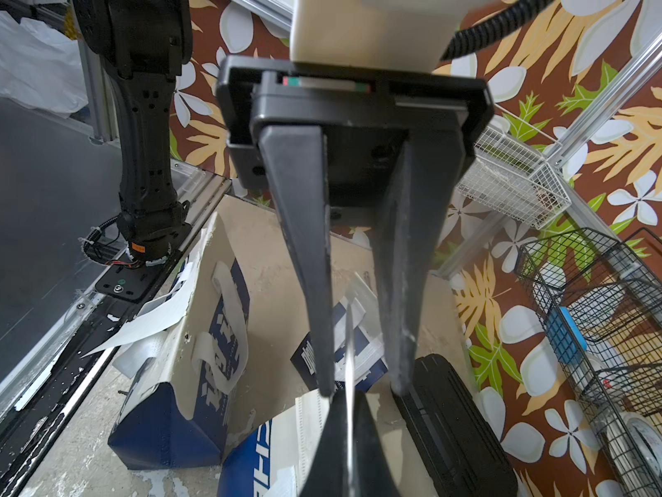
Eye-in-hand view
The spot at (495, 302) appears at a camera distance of 27.9 inches.
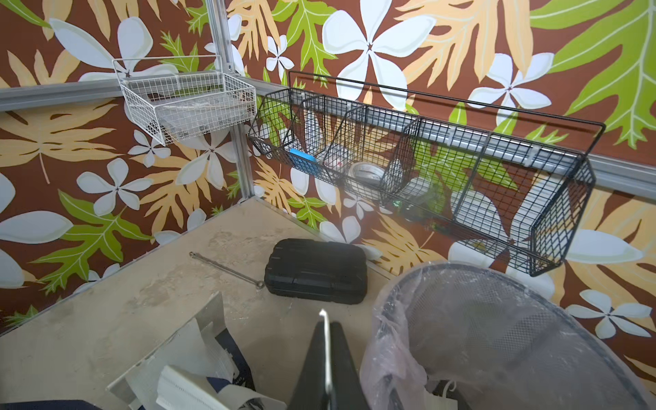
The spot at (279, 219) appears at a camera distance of 31.8 inches.
